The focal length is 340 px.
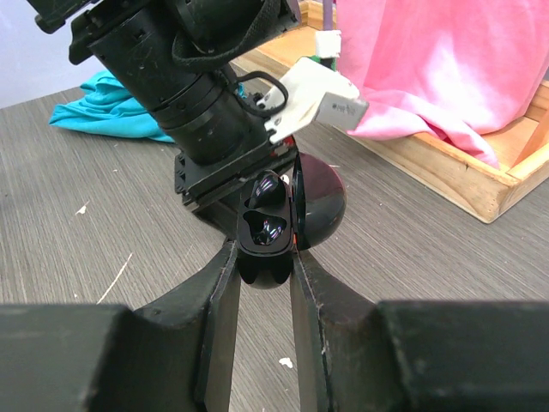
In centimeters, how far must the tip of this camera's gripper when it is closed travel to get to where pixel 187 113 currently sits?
11.7

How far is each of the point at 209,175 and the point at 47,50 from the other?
53.7 centimetres

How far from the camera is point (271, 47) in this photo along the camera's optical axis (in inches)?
25.89

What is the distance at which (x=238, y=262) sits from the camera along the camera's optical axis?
0.396 ft

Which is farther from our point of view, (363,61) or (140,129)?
(140,129)

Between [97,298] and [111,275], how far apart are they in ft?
0.080

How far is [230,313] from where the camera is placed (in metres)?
0.108

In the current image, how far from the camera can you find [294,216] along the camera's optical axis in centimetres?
12.2

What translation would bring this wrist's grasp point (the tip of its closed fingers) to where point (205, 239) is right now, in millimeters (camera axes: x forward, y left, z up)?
(192, 63, -12)

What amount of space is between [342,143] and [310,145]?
42mm

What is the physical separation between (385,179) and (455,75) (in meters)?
0.157

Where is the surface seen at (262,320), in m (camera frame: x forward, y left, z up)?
(0.281, 0.007, -0.092)

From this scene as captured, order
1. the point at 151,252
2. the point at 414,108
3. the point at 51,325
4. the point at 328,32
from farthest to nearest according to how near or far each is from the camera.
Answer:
the point at 414,108 → the point at 151,252 → the point at 328,32 → the point at 51,325

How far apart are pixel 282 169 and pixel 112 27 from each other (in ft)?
0.466

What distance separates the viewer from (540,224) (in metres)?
0.340

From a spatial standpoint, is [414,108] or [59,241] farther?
[414,108]

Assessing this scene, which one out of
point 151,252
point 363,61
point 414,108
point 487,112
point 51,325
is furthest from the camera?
point 487,112

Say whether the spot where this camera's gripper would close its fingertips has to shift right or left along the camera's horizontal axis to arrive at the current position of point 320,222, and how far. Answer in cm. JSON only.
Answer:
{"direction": "right", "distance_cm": 1.8}

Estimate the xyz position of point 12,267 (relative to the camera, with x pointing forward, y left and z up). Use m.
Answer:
(0.326, 0.252, -0.056)

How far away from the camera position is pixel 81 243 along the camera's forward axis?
13.52 inches

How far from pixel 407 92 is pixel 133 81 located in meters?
0.339

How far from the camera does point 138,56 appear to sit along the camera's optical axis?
0.191m

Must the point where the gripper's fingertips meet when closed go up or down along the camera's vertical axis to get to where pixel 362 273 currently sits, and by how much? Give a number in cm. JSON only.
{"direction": "down", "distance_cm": 4.0}

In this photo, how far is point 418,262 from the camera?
314mm

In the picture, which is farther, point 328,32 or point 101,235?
point 101,235

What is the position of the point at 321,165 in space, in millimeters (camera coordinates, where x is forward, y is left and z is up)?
(124, -19, 16)

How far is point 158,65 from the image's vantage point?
19.6 cm
